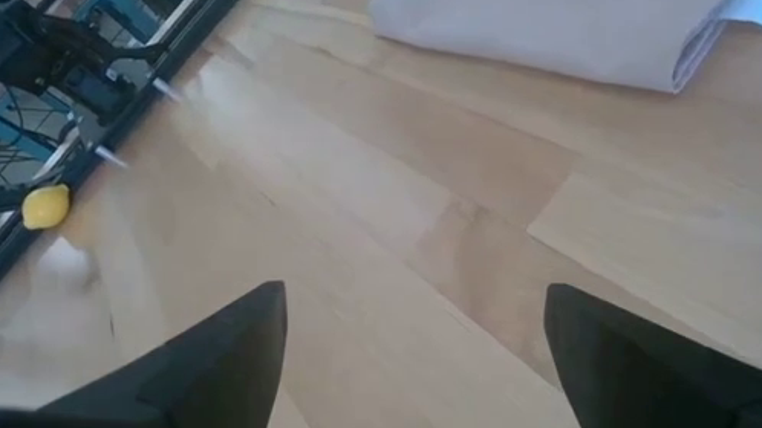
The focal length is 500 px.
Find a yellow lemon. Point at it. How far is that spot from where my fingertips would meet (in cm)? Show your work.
Where the fingertips would meet: pixel (425, 313), depth ≈ 10.9 cm
Yellow lemon: pixel (48, 199), depth ≈ 57.6 cm
Forward = object depth - fingertip depth = 57.6 - 10.9 = 46.7 cm
Right of the fingertips ≈ -39.4 cm
Down from the fingertips ≈ -5.2 cm
Straight-line distance = √(forward² + right² + down²) = √(46.7² + (-39.4)² + (-5.2)²) = 61.3 cm
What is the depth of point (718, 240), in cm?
18.6
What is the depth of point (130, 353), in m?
0.373
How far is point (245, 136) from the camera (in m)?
0.442
